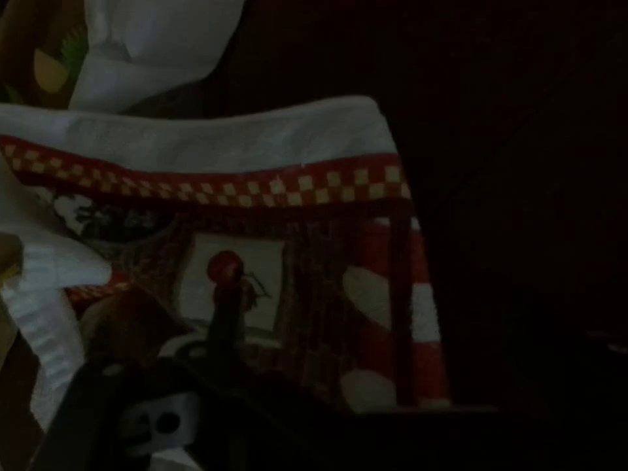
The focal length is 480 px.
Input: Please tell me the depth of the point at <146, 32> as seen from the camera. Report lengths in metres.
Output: It's 0.258 m away.
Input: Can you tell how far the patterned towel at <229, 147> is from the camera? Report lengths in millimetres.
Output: It's roughly 238 mm from the lens.
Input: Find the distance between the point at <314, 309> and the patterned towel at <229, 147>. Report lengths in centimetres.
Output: It comes to 9.0 cm.
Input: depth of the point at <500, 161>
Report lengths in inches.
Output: Approximately 7.8 in.
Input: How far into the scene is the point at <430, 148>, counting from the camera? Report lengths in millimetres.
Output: Its depth is about 213 mm.
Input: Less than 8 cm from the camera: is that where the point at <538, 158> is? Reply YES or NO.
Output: NO
